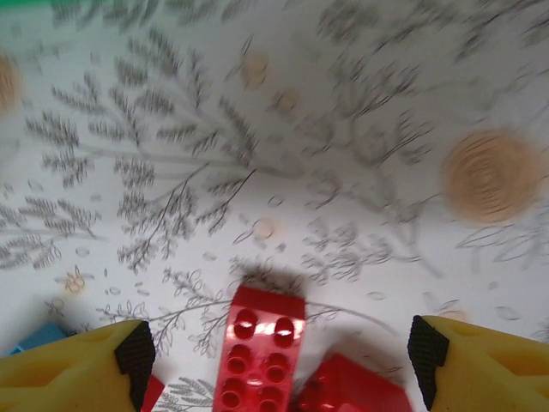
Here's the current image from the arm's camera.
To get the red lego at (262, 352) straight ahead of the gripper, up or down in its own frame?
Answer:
Down.
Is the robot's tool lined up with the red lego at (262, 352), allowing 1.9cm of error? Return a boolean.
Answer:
False
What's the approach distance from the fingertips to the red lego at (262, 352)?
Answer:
3.0cm.
